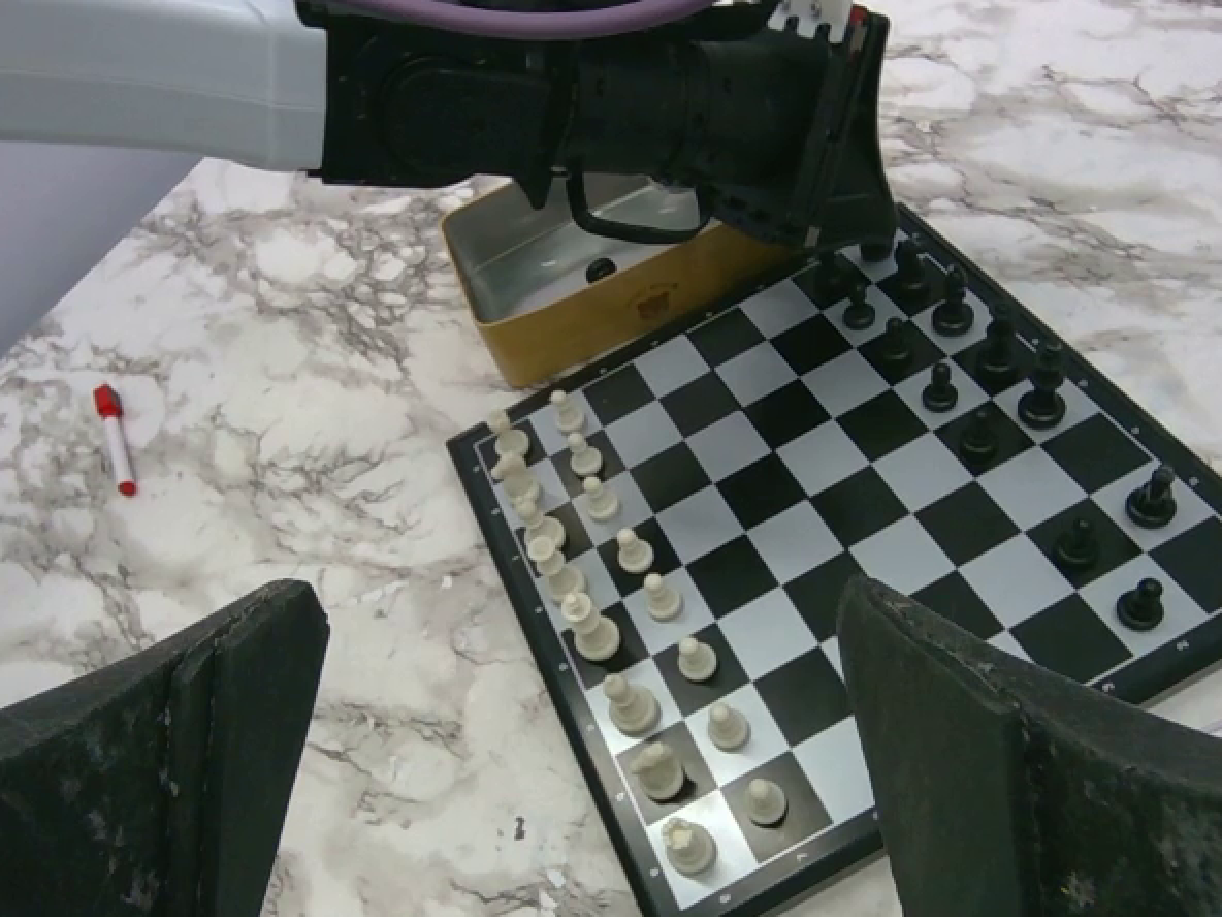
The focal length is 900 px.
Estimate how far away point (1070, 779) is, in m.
0.074
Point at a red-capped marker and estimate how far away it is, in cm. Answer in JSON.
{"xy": [108, 401], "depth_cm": 60.4}
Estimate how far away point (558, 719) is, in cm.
39.7
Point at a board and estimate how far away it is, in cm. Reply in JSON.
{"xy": [793, 480], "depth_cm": 41.2}
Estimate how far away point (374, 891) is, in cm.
37.7
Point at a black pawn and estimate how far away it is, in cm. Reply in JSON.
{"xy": [1140, 602], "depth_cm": 32.8}
